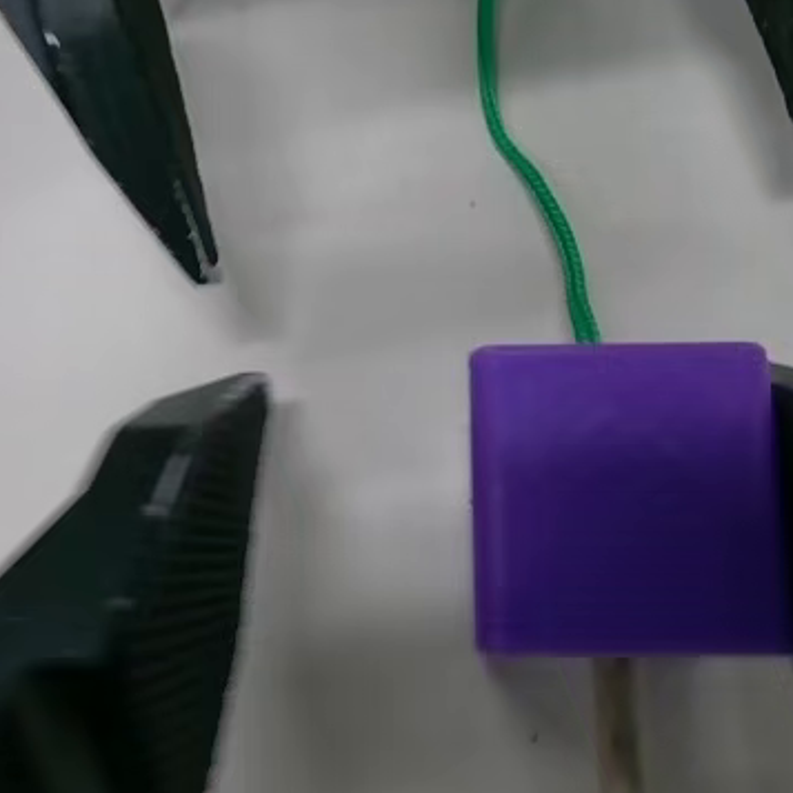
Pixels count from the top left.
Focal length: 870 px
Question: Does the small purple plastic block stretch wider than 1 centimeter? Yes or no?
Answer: yes

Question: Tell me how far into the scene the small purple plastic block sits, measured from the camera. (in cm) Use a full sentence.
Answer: From where the picture was taken, the small purple plastic block is about 8.3 centimeters away.

